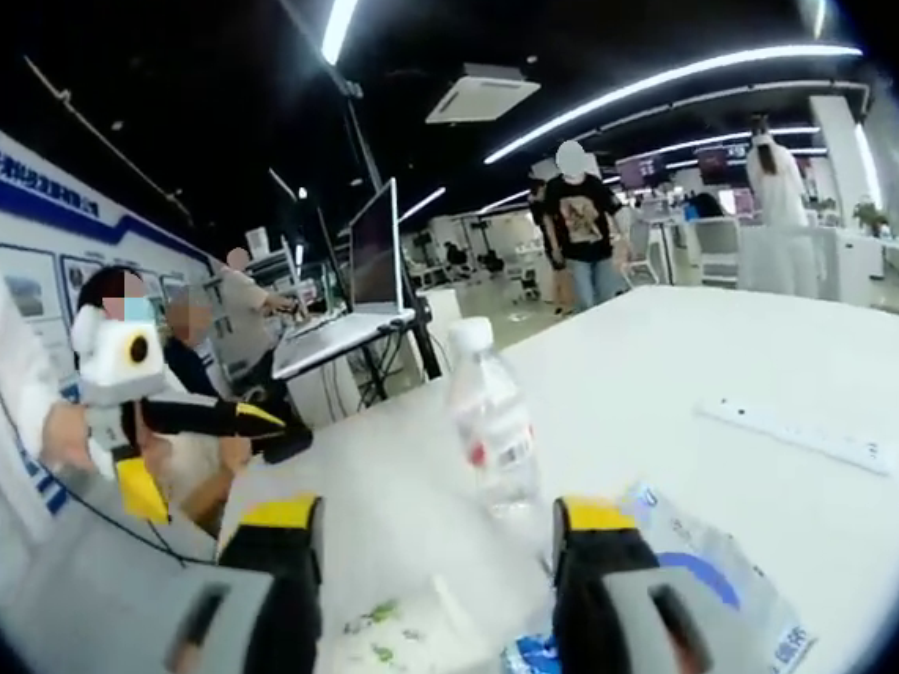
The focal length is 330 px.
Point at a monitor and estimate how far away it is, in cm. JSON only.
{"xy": [377, 260], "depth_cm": 63.6}
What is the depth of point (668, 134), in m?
3.264
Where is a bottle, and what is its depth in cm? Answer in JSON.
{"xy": [488, 407], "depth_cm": 23.3}
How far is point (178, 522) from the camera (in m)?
0.283
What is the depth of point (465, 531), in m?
0.270
